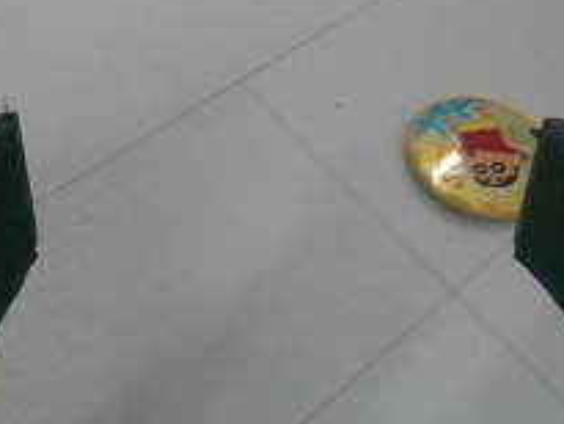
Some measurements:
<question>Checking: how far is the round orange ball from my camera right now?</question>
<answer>Not found</answer>
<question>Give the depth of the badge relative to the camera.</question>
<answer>Roughly 179 mm</answer>
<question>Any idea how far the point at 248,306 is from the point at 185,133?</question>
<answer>Roughly 59 mm</answer>
